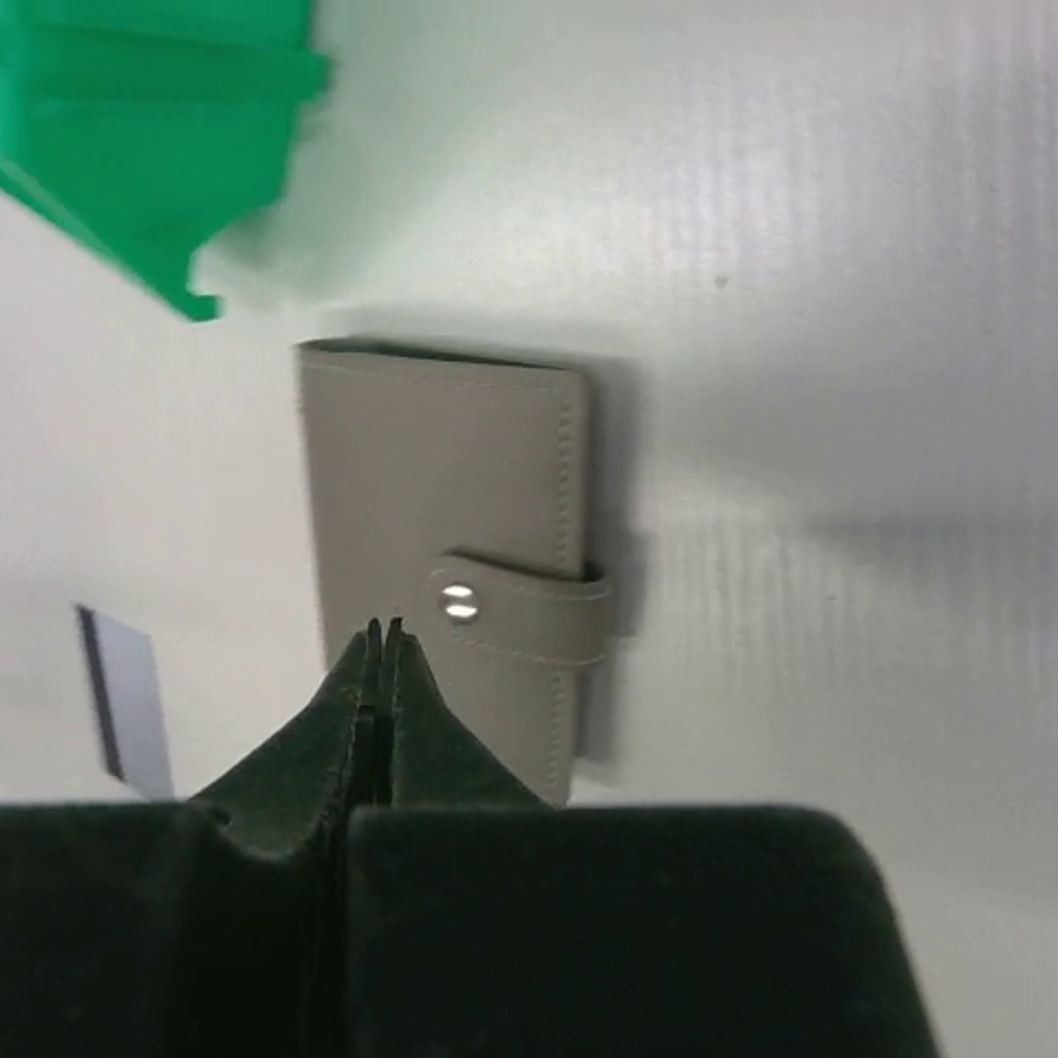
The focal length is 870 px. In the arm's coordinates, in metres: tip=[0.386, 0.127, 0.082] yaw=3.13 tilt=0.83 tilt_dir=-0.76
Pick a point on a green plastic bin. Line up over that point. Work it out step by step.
Green plastic bin: at (135, 120)
Where the gripper would land: (535, 564)
Gap right in the image ≈ -0.069 m
Gap up in the image ≈ 0.088 m
Image right, in the arm's axes = (cos(yaw), sin(yaw)) = (cos(3.13), sin(3.13)) = (-1.000, 0.012)
Image up, in the arm's axes = (-sin(yaw), cos(yaw)) = (-0.012, -1.000)
Move = gap right × image right + gap up × image up = -0.069 × (-1.000, 0.012) + 0.088 × (-0.012, -1.000) = (0.068, -0.089) m
Goal = tip + move = (0.386, 0.127) + (0.068, -0.089) = (0.454, 0.038) m
Distance to move = √(0.068² + (-0.089)²) = 0.112 m
Lined up to begin with (within 0.02 m)? 0.112 ≥ 0.02, so no
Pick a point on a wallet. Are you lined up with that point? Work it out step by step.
Wallet: at (448, 461)
Where the gripper would land: (535, 564)
Gap right in the image ≈ -0.021 m
Gap up in the image ≈ 0.020 m
Image right, in the arm's axes = (cos(yaw), sin(yaw)) = (cos(3.13), sin(3.13)) = (-1.000, 0.012)
Image up, in the arm's axes = (-sin(yaw), cos(yaw)) = (-0.012, -1.000)
Move = gap right × image right + gap up × image up = -0.021 × (-1.000, 0.012) + 0.020 × (-0.012, -1.000) = (0.021, -0.020) m
Goal = tip + move = (0.386, 0.127) + (0.021, -0.020) = (0.407, 0.107) m
Distance to move = √(0.021² + (-0.020)²) = 0.029 m
Lined up (within 0.02 m)? 0.029 ≥ 0.02, so no
